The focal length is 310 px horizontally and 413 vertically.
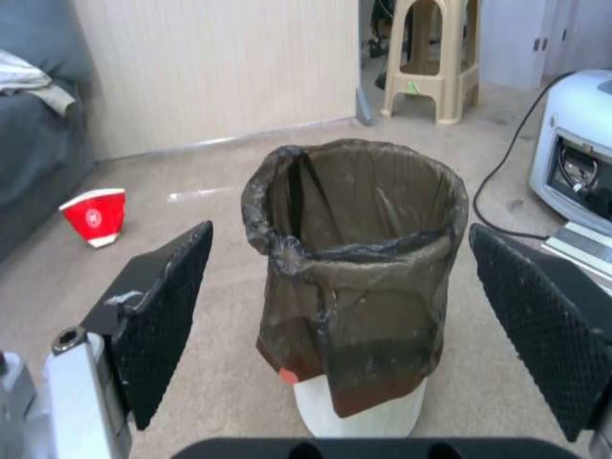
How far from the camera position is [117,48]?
119.3 cm

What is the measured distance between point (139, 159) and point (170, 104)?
0.709 feet

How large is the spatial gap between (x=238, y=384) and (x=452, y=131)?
3.690 ft

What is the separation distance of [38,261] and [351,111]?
120.9cm

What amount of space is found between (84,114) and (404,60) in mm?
1406

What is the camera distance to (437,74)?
1405 millimetres

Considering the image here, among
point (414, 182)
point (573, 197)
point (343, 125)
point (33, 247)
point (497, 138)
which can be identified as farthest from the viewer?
point (343, 125)

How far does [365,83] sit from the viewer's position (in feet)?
6.589

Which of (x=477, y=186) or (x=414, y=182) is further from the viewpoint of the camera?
(x=477, y=186)

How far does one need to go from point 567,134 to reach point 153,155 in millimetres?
1390

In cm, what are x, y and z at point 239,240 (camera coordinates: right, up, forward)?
(-16.9, -1.4, 78.8)

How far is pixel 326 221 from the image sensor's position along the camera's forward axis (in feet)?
1.589

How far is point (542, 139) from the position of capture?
0.784 meters

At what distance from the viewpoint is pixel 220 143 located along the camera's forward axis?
4.492ft

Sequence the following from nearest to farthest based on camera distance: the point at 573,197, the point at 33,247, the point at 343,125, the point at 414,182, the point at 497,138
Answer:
1. the point at 414,182
2. the point at 573,197
3. the point at 33,247
4. the point at 497,138
5. the point at 343,125

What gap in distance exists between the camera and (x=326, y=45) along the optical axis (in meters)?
1.338

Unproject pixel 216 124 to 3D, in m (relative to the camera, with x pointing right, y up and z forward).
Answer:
(-0.392, 0.352, 1.360)

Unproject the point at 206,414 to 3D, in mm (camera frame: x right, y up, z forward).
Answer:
(-140, -191, 437)

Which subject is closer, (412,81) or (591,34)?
(412,81)

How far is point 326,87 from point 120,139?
895 millimetres

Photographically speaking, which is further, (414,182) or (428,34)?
(428,34)

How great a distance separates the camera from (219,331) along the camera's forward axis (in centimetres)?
55.9

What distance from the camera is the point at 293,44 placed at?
1.311 metres
